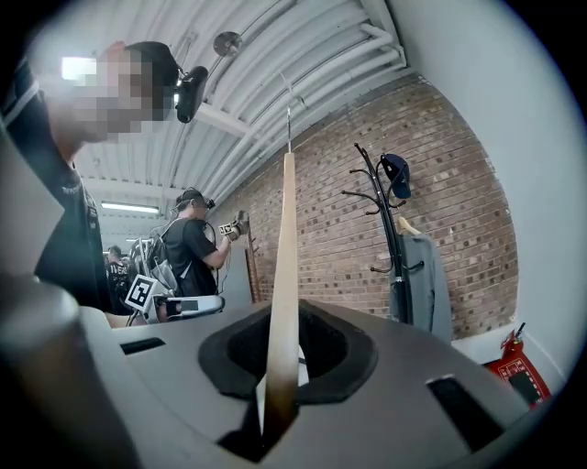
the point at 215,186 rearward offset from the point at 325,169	85 cm
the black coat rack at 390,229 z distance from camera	63 cm
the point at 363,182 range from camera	98 cm
